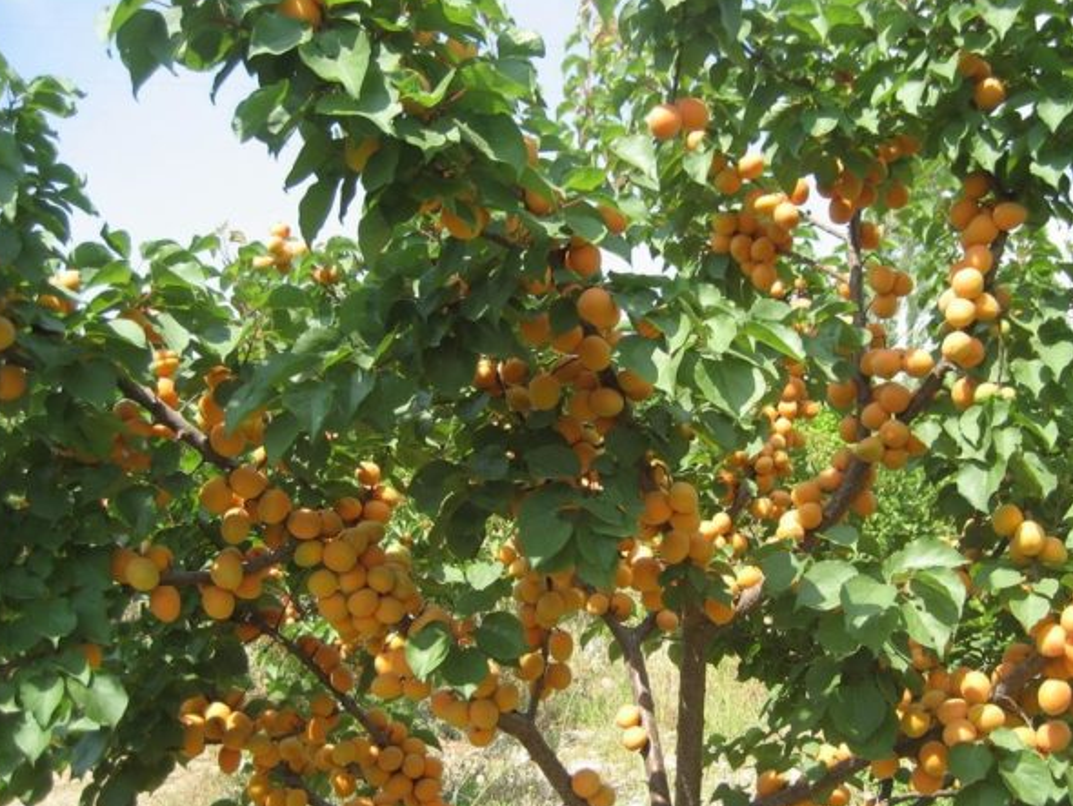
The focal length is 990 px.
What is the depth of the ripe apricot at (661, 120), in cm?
183.3
